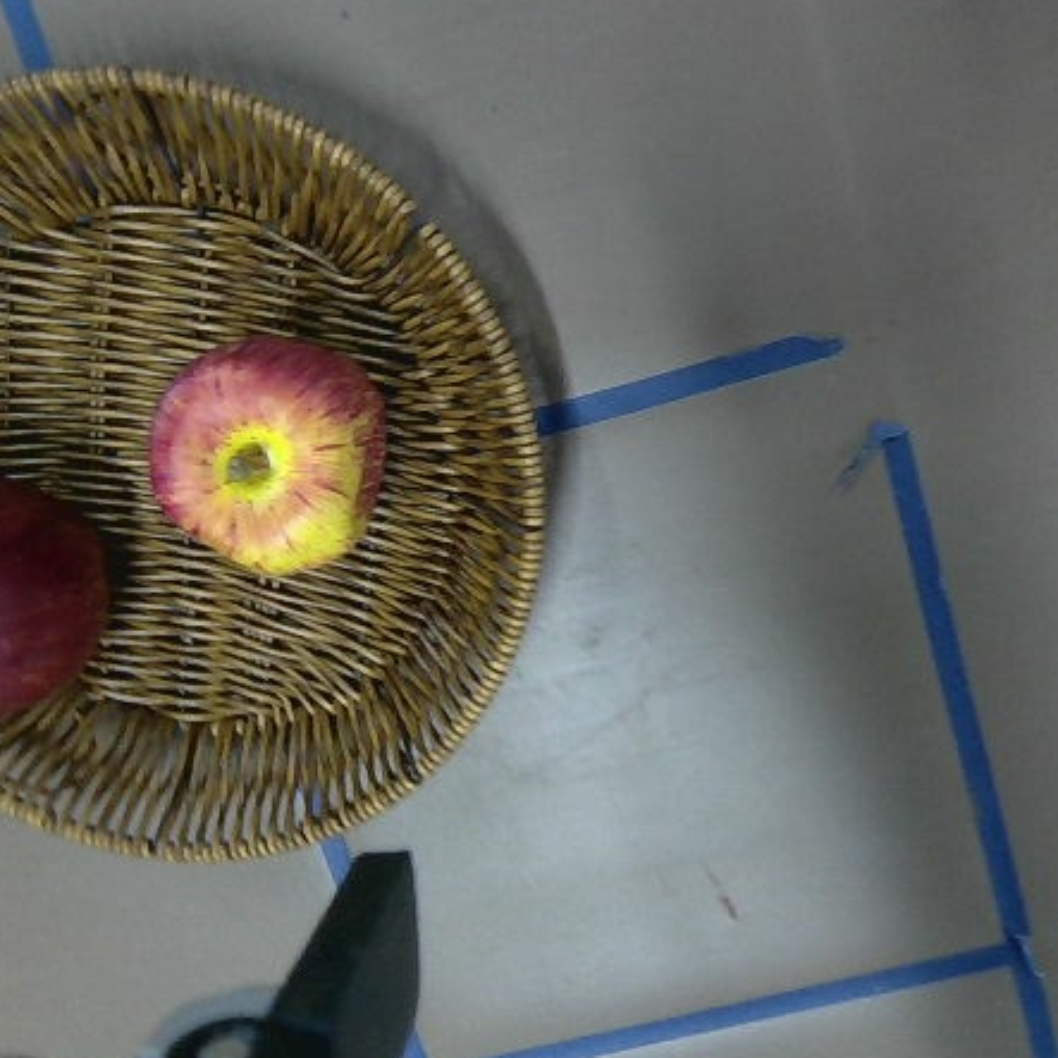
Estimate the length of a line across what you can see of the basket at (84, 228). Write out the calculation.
Real size ~ 24.3 cm
Opposite edges: (206, 84), (206, 858)
Size in the image = 858 - 84 = 774 px
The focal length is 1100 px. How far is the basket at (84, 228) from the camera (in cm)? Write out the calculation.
Depth = focal length * real size / size in the image = 1100 * 24.3 / 774 = 34.5 cm
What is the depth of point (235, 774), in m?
0.39
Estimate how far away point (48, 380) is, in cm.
36.8
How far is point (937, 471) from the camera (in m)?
0.37
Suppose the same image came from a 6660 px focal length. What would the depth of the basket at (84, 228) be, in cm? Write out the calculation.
Depth = focal length * real size / size in the image = 6660 * 24.3 / 774 = 209.1 cm
